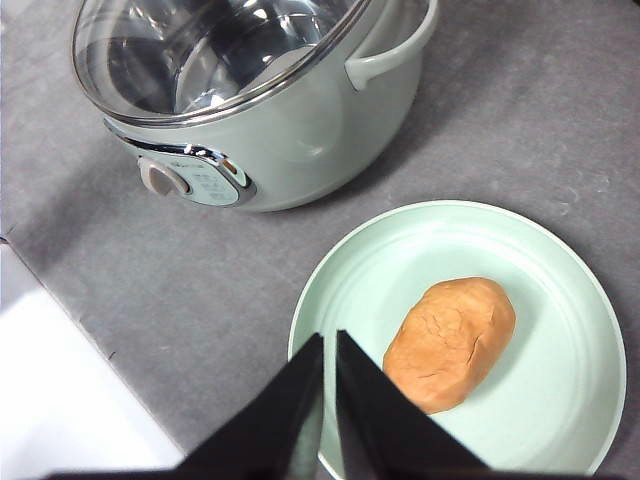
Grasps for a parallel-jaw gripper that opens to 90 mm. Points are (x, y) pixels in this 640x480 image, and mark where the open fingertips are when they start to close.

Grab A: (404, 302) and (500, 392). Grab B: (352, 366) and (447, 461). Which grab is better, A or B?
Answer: A

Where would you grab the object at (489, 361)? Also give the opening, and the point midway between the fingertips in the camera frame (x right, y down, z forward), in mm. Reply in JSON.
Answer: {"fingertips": [[406, 300], [510, 382]], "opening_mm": 77, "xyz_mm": [77, 61, 278]}

